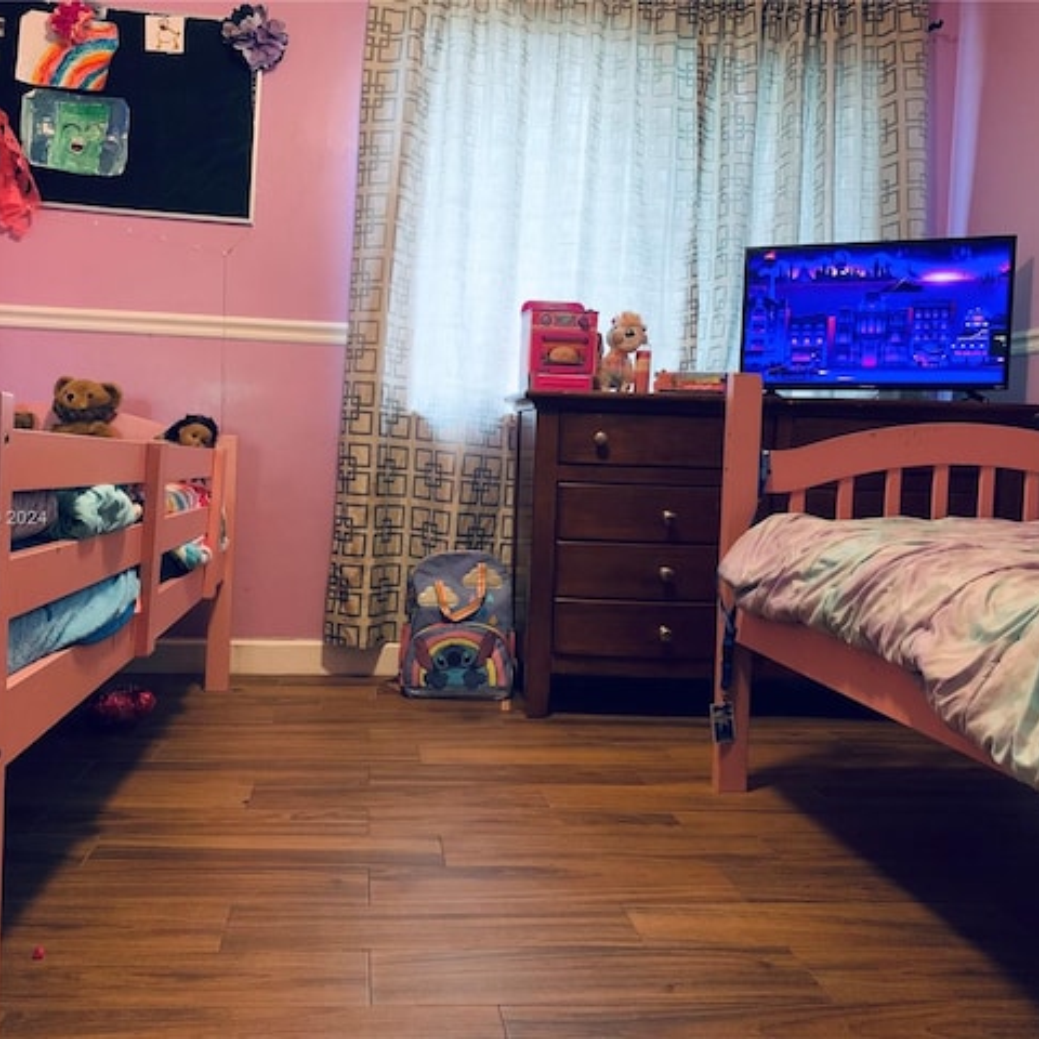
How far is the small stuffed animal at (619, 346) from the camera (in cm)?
254.9
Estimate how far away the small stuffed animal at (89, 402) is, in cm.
234.8
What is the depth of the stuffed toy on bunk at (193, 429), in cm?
246.5
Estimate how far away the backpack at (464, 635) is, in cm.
252.0
